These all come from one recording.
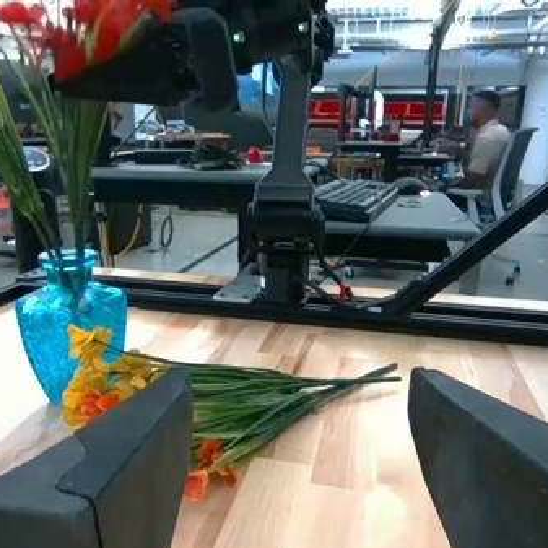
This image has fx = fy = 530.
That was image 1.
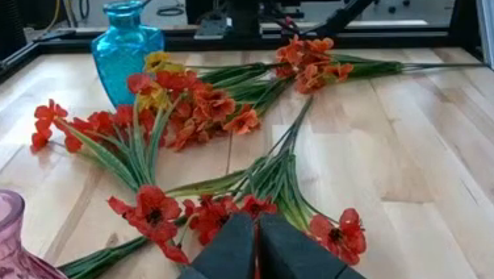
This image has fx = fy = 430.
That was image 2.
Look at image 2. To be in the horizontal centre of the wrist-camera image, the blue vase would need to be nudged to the right.
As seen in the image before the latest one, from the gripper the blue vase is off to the left.
